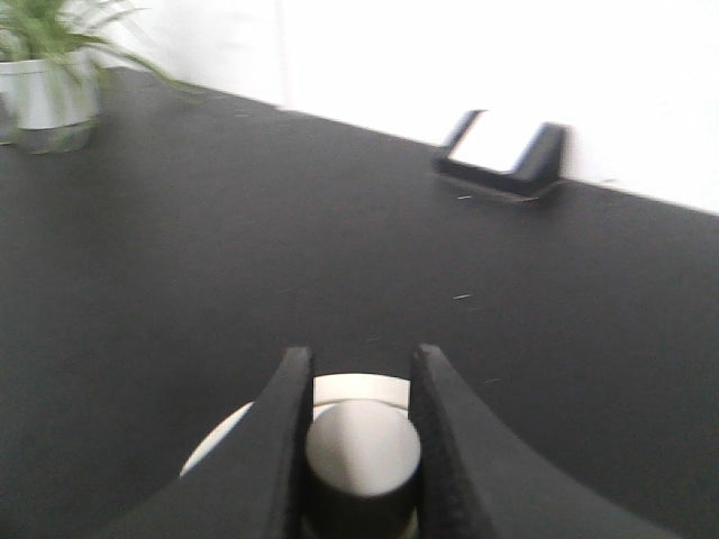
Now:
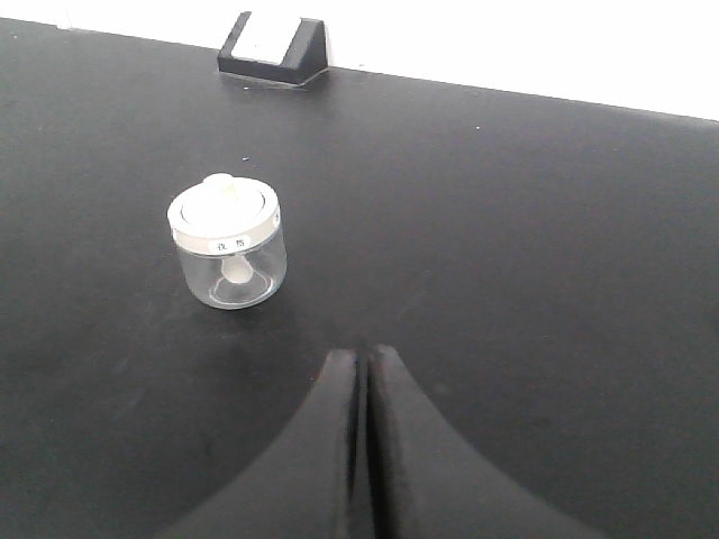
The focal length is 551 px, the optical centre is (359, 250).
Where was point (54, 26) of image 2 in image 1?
[275, 107]
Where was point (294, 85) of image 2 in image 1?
[521, 199]
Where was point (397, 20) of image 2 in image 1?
[670, 136]
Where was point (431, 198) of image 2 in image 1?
out of view
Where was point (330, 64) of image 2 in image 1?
[565, 176]
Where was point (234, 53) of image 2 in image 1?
[457, 156]
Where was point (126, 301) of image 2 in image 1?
hidden
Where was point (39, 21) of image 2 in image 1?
[264, 102]
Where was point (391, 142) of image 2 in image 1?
[663, 300]
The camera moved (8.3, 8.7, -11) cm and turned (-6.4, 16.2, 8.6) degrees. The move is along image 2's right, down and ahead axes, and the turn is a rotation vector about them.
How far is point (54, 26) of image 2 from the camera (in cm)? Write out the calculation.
In image 1: (275, 107)
Lens distortion: small
Without the rotation = (275, 107) rotated by (6.4, -16.2, -8.6) degrees = (68, 50)
Parallax in y = 50 − 26 = 24 px
Pixels from centre = 50 − 250 = -200 px
Depth = (focal length × move down − pixels from centre × move ahead) ÷ parallax = (551 × 8.7 − (-200) × (-11)) ÷ 24 = (4793.7 − 2200) ÷ 24 = 2593.7 ÷ 24 = 108.1 cm
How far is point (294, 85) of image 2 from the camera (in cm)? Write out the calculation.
In image 1: (521, 199)
Lens distortion: small
Without the rotation = (521, 199) rotated by (6.4, -16.2, -8.6) degrees = (349, 127)
Parallax in x = 349 − 294 = 55 px
Pixels from centre = 349 − 359 = -10 px
Depth = (focal length × move right − pixels from centre × move ahead) ÷ parallax = (551 × 8.3 − (-10) × (-11)) ÷ 55 = (4573.3 − 110) ÷ 55 = 4463.3 ÷ 55 = 81.2 cm
